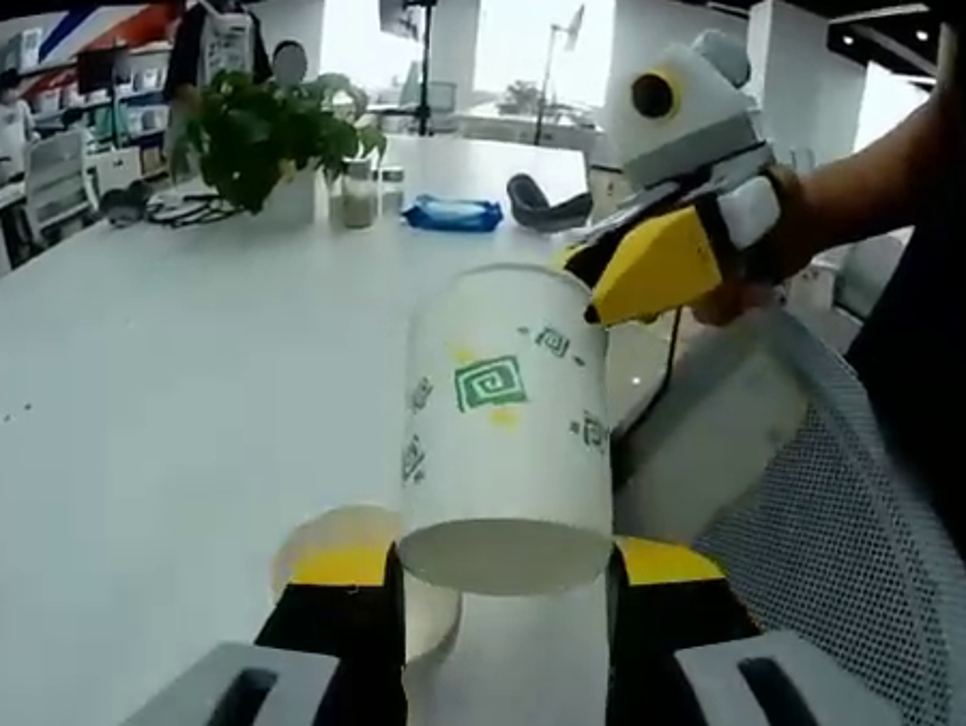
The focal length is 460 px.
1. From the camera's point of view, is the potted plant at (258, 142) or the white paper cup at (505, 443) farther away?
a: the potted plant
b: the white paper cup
a
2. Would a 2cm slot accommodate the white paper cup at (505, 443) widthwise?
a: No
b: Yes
a
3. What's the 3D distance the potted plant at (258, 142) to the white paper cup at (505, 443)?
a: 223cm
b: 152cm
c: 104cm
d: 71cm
d
